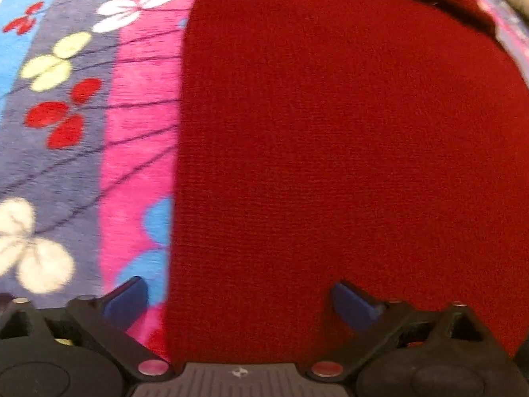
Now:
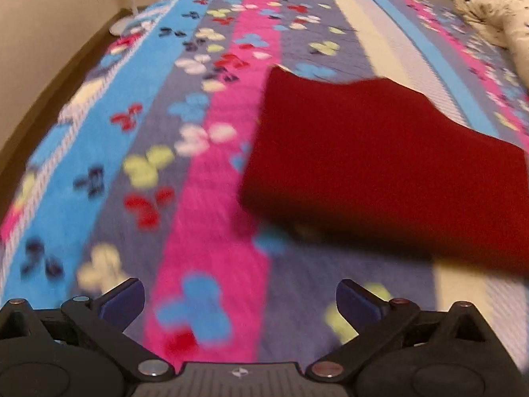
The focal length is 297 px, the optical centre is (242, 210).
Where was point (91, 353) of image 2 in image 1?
on the gripper
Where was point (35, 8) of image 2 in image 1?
out of view
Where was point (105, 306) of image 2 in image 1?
on the gripper
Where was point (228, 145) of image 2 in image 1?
[170, 9]
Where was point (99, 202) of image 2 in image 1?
out of view
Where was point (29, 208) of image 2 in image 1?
out of view
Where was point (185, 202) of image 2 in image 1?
[119, 90]
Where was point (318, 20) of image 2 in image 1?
out of view
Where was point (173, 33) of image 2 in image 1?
out of view
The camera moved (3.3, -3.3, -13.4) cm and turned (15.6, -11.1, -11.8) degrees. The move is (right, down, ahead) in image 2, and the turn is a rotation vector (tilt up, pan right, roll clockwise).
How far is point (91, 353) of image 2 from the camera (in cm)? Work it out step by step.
Match in image 1: it moves with the camera, so can't triangulate
Depth by eye: about 6.0 cm
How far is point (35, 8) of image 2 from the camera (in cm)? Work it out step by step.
Match in image 1: out of view, so can't triangulate
Depth by eye: about 93.5 cm
